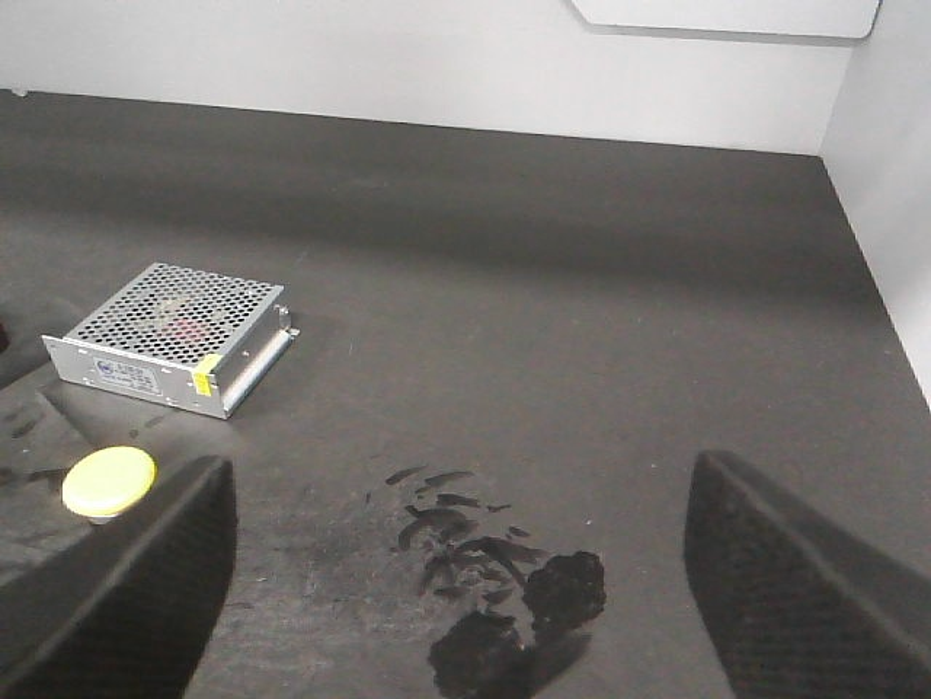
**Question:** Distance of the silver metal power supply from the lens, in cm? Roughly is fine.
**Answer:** 47 centimeters

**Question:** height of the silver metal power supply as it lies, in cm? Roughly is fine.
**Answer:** 4 centimeters

